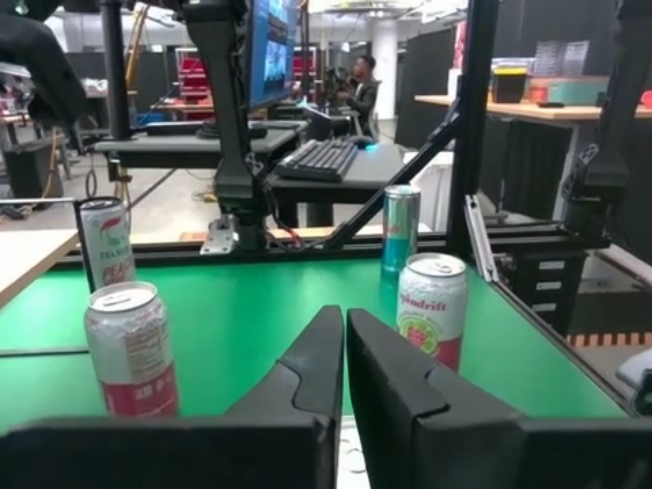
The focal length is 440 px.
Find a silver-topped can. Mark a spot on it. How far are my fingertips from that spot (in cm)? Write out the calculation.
Where the fingertips would meet: at (344, 325), depth ~ 11.0 cm
Silver-topped can: at (401, 212), depth ~ 64.2 cm
Forward = object depth - fingertip depth = 64.2 - 11.0 = 53.2 cm
Right of the fingertips ~ 13.2 cm
Down from the fingertips ~ -7.2 cm
Distance = sqrt(forward**2 + right**2 + down**2) = sqrt(53.2**2 + 13.2**2 + (-7.2)**2) = 55.3 cm
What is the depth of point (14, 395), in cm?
43.7
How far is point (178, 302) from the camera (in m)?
0.620
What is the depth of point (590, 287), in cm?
252.0
